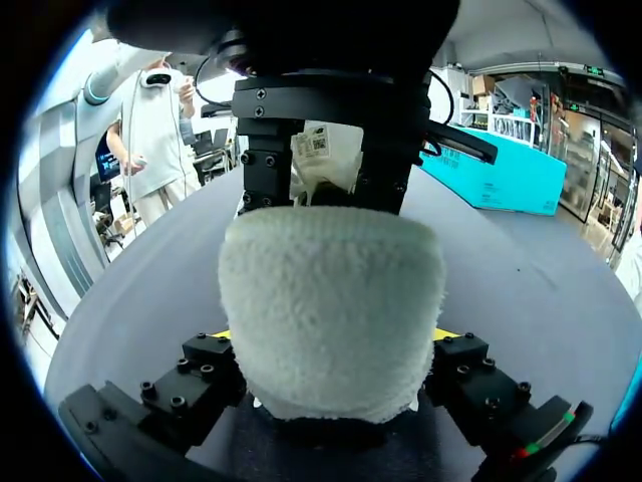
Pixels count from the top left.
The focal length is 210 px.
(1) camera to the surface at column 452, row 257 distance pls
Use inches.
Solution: 8.2 inches from the camera.
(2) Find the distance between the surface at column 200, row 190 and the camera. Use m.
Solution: Estimated at 0.497 meters.
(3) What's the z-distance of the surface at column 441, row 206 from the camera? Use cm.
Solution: I'd say 32.4 centimeters.
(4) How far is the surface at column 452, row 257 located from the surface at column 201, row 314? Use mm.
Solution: About 258 millimeters apart.
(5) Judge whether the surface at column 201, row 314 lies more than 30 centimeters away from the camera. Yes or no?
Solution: no
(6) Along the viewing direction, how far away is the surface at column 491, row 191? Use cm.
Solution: 29.6 centimeters.
